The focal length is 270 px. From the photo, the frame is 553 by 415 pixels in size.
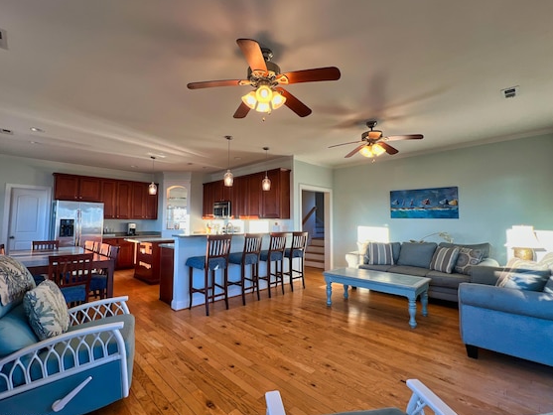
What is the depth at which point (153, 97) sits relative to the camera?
2.82m

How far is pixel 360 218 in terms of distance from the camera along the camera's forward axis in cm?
602

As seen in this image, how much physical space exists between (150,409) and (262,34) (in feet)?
8.96

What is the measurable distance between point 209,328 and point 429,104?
365 cm

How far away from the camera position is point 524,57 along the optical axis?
7.39ft

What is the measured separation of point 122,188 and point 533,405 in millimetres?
7850

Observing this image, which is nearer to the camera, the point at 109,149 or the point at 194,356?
the point at 194,356

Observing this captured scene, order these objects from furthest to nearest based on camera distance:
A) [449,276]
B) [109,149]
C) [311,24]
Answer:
1. [109,149]
2. [449,276]
3. [311,24]

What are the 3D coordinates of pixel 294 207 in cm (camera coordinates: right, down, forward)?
(35, -1, 544)

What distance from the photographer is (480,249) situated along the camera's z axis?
4.17 metres

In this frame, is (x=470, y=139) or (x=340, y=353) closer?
(x=340, y=353)

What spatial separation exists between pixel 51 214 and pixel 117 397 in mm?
5803

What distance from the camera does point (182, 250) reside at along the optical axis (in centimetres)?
380

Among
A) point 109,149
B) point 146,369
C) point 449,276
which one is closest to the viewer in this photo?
point 146,369

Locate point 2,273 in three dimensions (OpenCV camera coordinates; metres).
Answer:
(-1.78, 0.43, 1.65)

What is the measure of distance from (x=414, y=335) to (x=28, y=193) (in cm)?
759

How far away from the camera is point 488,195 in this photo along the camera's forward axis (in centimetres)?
453

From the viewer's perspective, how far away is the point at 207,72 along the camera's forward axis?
2364 mm

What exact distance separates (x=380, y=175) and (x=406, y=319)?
123 inches

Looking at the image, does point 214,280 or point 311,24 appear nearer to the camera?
point 311,24

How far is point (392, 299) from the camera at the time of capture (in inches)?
173

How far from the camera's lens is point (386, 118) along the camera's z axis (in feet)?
11.5

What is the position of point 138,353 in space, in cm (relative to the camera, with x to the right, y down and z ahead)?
(-133, 140, 249)
